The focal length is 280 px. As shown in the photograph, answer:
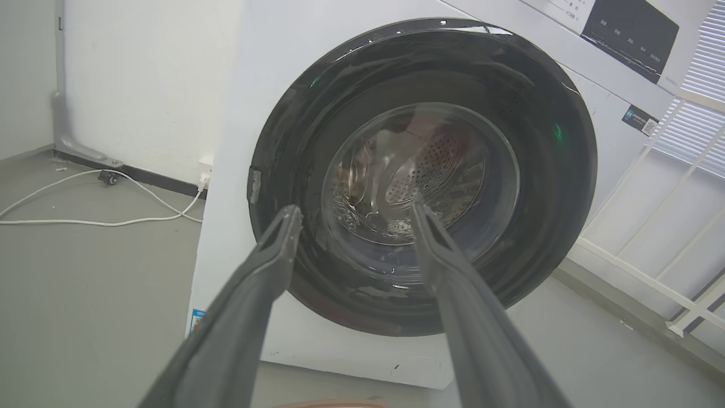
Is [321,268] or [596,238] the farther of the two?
[596,238]

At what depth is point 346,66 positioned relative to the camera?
0.331 meters

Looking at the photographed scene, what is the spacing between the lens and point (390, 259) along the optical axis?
0.518 metres

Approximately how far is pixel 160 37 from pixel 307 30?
2.596 ft

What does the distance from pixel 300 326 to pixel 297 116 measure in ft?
1.391

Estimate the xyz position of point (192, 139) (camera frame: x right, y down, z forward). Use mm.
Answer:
(-612, -202, 988)

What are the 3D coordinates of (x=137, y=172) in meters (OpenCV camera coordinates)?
(-0.850, -0.087, 1.022)

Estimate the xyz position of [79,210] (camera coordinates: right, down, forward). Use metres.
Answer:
(-0.874, 0.046, 0.812)

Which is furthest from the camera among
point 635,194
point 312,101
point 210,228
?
point 635,194

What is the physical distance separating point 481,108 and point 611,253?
1574 mm

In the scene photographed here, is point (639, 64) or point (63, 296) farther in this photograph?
point (63, 296)

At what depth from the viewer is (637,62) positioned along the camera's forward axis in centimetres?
41.4

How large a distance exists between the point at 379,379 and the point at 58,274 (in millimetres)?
817

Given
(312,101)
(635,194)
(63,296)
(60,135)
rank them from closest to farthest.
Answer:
(312,101) < (63,296) < (60,135) < (635,194)

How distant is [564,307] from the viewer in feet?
4.090

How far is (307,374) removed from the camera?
2.079 ft

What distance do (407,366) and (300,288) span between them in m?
0.370

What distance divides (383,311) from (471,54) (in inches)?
16.76

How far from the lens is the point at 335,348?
23.60 inches

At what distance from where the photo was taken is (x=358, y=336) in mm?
585

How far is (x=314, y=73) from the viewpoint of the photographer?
330 millimetres

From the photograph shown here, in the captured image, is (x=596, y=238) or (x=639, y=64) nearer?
(x=639, y=64)

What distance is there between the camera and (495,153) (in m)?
0.415
